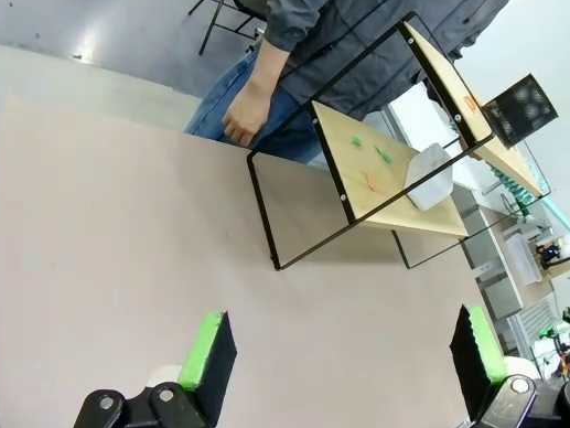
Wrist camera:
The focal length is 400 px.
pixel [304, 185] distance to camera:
0.779 m
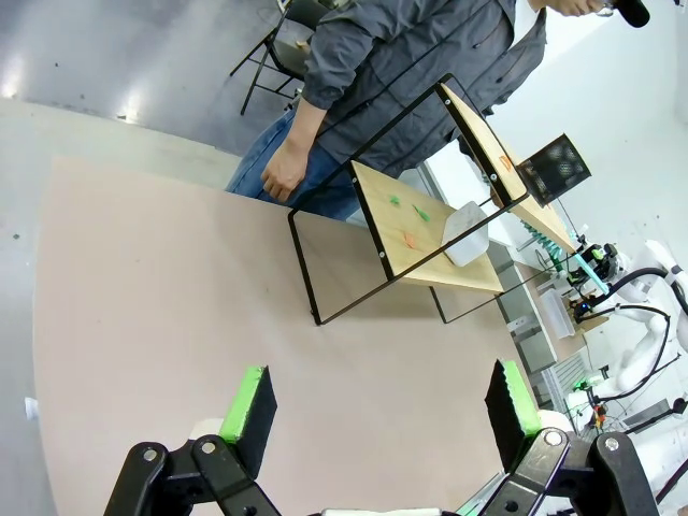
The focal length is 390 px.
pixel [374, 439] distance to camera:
0.559 m
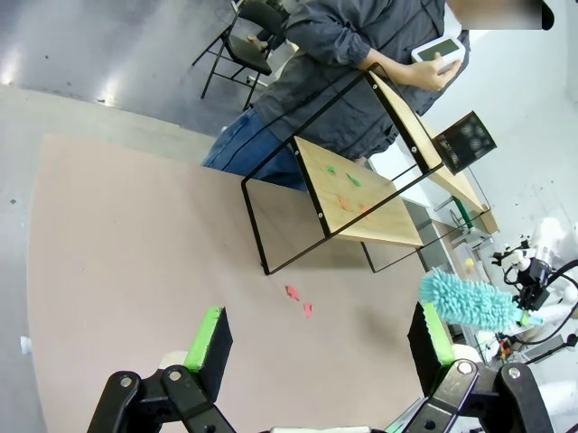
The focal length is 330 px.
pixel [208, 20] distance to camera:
3.384 m
